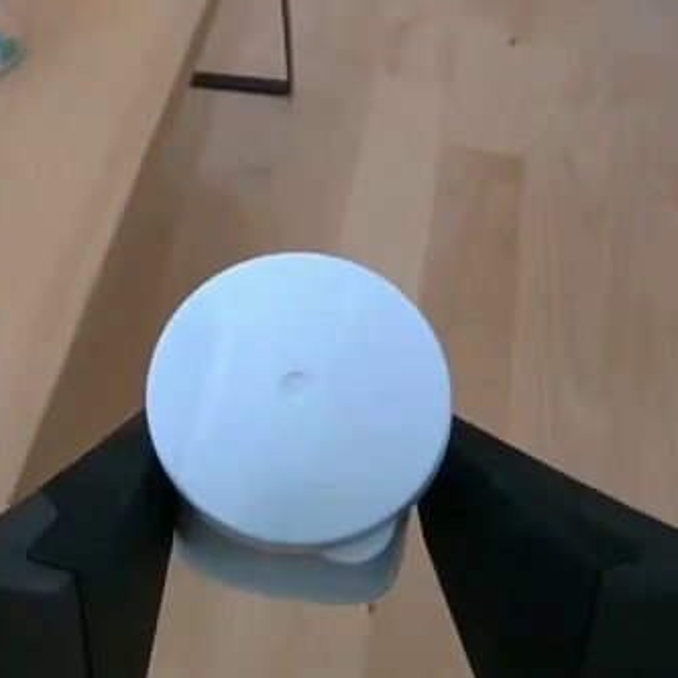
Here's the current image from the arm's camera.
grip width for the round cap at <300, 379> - 3.8 centimeters
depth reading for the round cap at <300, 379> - 8.2 centimeters
